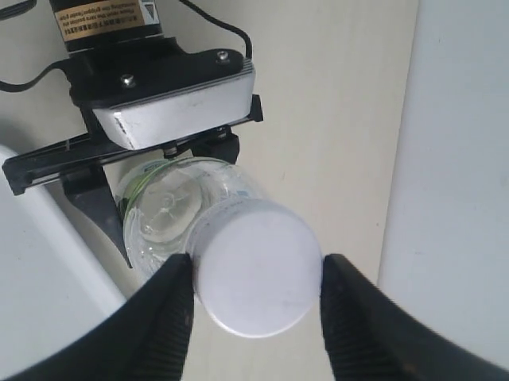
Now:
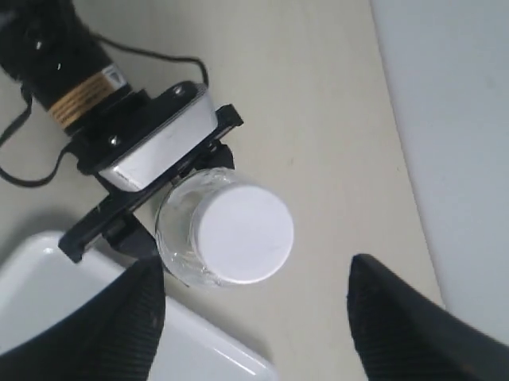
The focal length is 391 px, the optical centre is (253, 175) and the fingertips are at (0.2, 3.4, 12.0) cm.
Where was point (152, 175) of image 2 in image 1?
[154, 140]
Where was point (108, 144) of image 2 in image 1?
[120, 82]
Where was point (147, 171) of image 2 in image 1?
[151, 132]
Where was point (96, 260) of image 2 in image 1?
[41, 201]
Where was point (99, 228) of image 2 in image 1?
[58, 167]
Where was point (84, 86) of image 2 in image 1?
[111, 4]
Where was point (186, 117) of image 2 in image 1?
[222, 90]
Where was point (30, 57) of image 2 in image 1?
out of view
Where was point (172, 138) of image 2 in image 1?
[195, 107]
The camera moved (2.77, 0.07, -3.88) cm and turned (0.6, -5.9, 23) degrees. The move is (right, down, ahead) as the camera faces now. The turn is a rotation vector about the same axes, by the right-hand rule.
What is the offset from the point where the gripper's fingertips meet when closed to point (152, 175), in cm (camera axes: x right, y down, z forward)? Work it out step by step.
Same point in image 1: (154, 140)
Lens distortion: small
Corrected for the turn = (154, 140) rotated by (-0.6, 5.9, -23) degrees = (190, 177)
Disparity in x = 190 - 152 = 38 px
Pixels from centre = 190 - 253 = -63 px
Depth = (focal length · move right - pixels from centre · move ahead) / disparity = (391 · 2.77 - (-63) · (-3.88)) / 38 = (1083.07 - 244.44) / 38 = 838.63 / 38 = 22.1 cm
Right of the camera = (x - centre x) · depth / focal length = (152 - 253) · 22.1 / 391 = -5.7 cm
Down from the camera = (y - centre y) · depth / focal length = (175 - 175) · 22.1 / 391 = 0.0 cm
Offset = (right, down, depth) - fingertips = (-5.7, 0.0, 22.1) - (0.2, 3.4, 12.0) = (-5.9, -3.4, 10.1) cm
Between the fingers? no
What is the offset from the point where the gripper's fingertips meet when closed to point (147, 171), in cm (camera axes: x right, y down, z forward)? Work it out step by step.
Same point in image 1: (151, 132)
Lens distortion: small
Corrected for the turn = (151, 132) rotated by (-0.6, 5.9, -23) degrees = (184, 171)
Disparity in x = 184 - 147 = 37 px
Pixels from centre = 184 - 253 = -69 px
Depth = (focal length · move right - pixels from centre · move ahead) / disparity = (391 · 2.77 - (-69) · (-3.88)) / 37 = (1083.07 - 267.72) / 37 = 815.35 / 37 = 22.0 cm
Right of the camera = (x - centre x) · depth / focal length = (147 - 253) · 22.0 / 391 = -6.0 cm
Down from the camera = (y - centre y) · depth / focal length = (171 - 175) · 22.0 / 391 = -0.2 cm
Offset = (right, down, depth) - fingertips = (-6.0, -0.2, 22.0) - (0.2, 3.4, 12.0) = (-6.2, -3.6, 10.0) cm
Between the fingers? no
